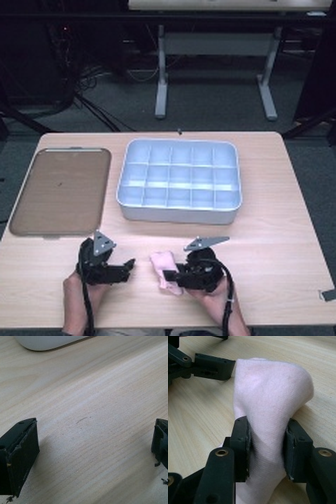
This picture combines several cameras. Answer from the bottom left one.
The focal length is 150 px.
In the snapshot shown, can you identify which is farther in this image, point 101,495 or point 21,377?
point 21,377

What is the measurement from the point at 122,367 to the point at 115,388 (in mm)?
27

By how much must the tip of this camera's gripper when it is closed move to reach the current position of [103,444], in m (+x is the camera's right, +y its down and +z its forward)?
(0.005, 0.009, -0.008)

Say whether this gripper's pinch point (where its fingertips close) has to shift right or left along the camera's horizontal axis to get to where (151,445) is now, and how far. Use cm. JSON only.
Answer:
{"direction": "right", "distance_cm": 3.7}

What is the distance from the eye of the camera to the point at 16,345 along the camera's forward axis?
155 millimetres

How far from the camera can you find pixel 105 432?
11.0cm

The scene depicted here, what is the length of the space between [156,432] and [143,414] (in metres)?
0.033

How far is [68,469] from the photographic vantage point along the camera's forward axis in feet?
0.319

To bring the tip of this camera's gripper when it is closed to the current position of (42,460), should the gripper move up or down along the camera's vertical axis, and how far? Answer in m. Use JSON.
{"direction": "down", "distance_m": 0.019}

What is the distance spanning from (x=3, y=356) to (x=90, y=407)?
103mm

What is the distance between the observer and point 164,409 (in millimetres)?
119

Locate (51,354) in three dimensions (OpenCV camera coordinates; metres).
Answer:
(-0.032, -0.064, 0.148)

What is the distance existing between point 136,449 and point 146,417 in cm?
2.7

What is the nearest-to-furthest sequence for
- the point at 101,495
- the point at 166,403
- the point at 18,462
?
1. the point at 18,462
2. the point at 101,495
3. the point at 166,403

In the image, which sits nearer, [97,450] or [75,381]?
[97,450]

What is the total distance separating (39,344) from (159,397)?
117 millimetres

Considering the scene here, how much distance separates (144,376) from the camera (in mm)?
135

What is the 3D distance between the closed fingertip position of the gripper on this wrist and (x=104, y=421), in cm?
1.0

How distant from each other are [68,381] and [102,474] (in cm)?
8.0

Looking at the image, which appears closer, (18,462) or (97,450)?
(18,462)

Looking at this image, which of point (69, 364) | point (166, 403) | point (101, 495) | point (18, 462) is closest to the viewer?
point (18, 462)

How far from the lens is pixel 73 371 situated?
0.138 m

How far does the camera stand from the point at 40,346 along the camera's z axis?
142 mm

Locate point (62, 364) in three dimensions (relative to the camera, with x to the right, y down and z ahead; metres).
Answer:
(-0.021, -0.052, 0.142)

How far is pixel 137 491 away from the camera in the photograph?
0.092 metres

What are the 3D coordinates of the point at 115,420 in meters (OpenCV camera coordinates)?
(0.023, 0.000, 0.114)

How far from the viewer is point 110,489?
92mm
